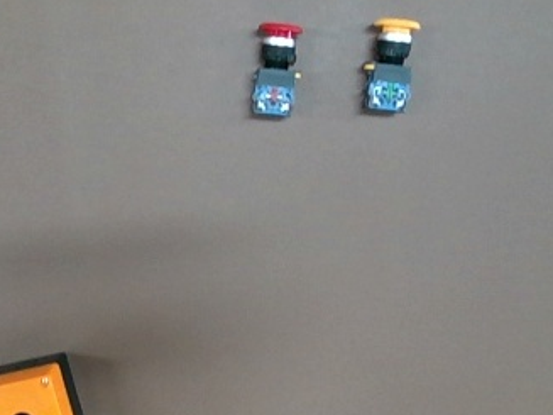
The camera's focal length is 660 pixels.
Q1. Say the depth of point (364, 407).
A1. Depth: 64.5 centimeters.

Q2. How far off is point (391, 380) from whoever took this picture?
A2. That's 64.3 centimeters.

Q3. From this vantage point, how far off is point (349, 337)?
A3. Depth: 63.4 centimeters.

